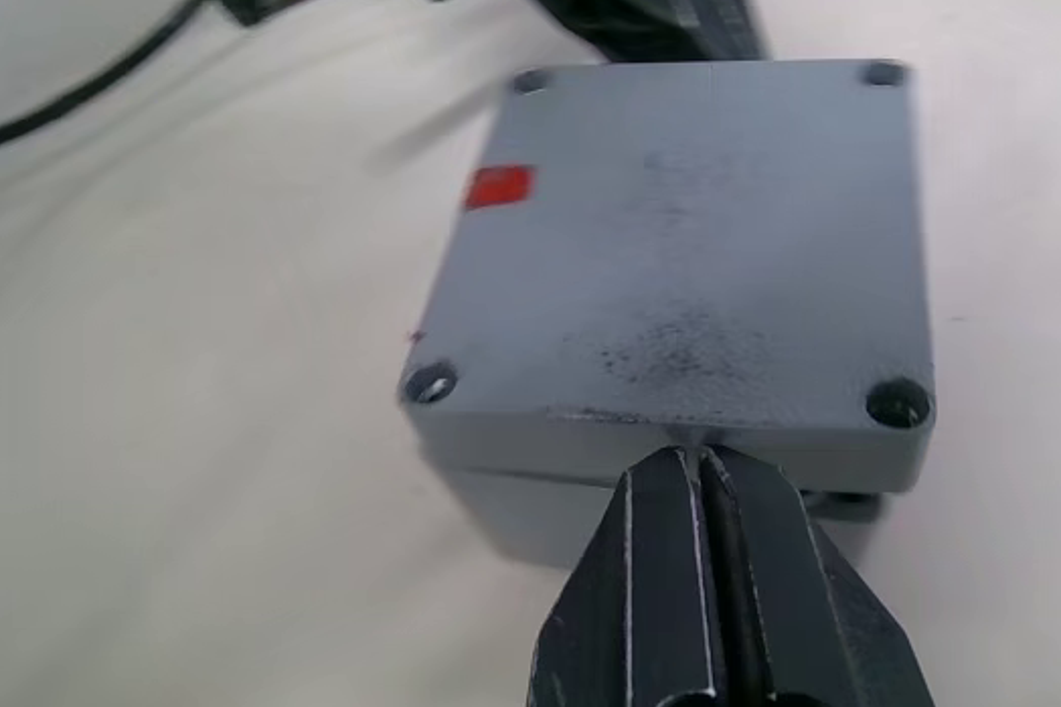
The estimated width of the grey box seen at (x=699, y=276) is 7.0cm.
